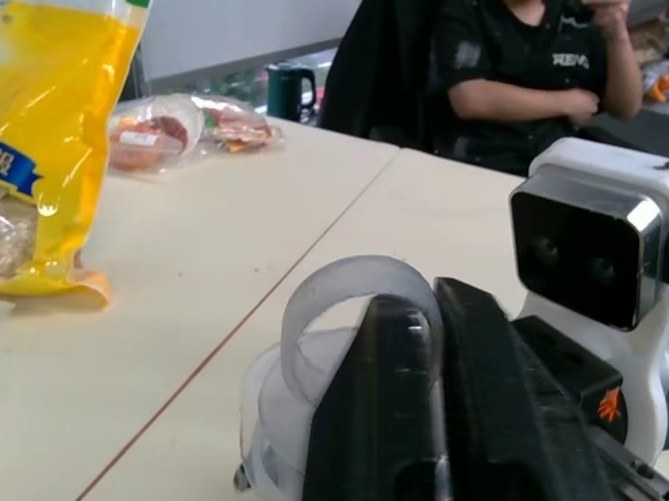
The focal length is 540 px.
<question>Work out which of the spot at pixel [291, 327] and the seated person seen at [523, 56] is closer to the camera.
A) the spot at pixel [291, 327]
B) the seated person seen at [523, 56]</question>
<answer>A</answer>
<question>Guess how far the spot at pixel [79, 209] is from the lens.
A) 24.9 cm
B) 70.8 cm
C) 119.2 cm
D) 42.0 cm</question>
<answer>D</answer>
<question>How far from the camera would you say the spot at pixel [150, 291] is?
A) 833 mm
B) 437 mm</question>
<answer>B</answer>
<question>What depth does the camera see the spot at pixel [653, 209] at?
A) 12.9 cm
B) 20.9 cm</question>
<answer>A</answer>
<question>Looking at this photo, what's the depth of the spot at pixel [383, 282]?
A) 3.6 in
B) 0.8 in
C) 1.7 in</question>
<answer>A</answer>
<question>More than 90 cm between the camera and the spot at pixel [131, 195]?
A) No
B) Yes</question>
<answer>A</answer>
